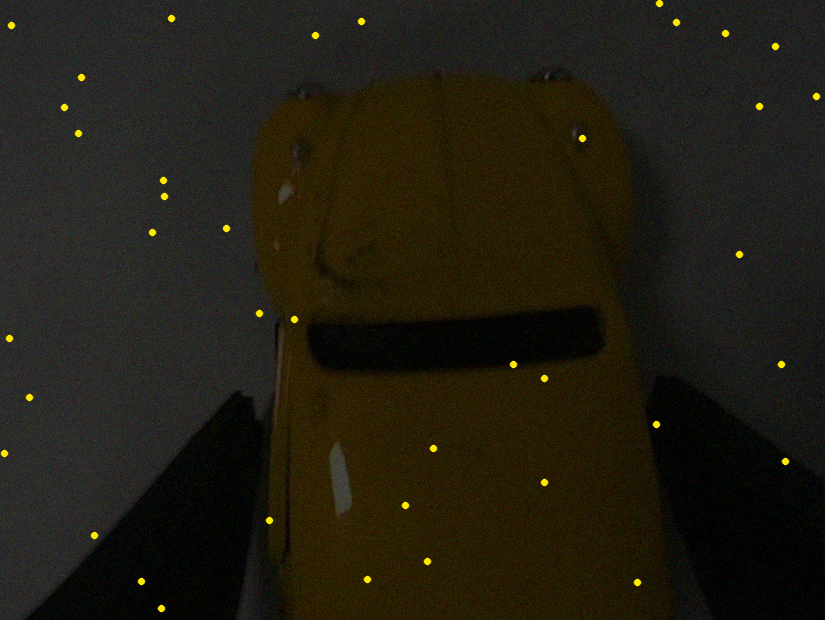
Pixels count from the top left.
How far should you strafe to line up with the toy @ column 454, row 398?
Around 2 mm to the right.
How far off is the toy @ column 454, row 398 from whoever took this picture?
81 mm, roughly.
